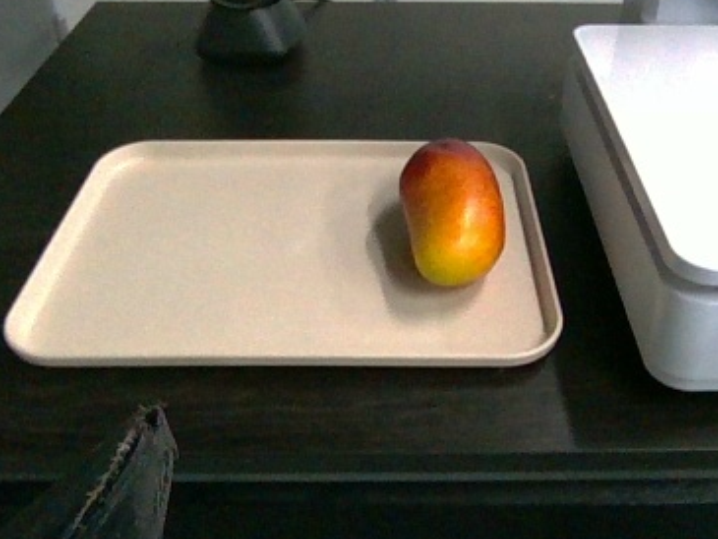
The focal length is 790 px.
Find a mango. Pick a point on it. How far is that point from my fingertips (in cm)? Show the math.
Where the fingertips would meet: at (486, 416), depth ≈ 10.0 cm
Mango: at (447, 183), depth ≈ 45.2 cm
Ahead = object depth - fingertip depth = 45.2 - 10.0 = 35.2 cm
Right of the fingertips ≈ 0.8 cm
Down from the fingertips ≈ -5.4 cm
Total distance = sqrt(ahead^2 + right^2 + down^2) = sqrt(35.2^2 + 0.8^2 + (-5.4)^2) = 35.6 cm
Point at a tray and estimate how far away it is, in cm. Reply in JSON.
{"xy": [197, 250], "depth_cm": 48.8}
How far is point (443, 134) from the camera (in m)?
0.609
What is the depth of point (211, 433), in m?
0.379
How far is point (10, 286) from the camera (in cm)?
46.2
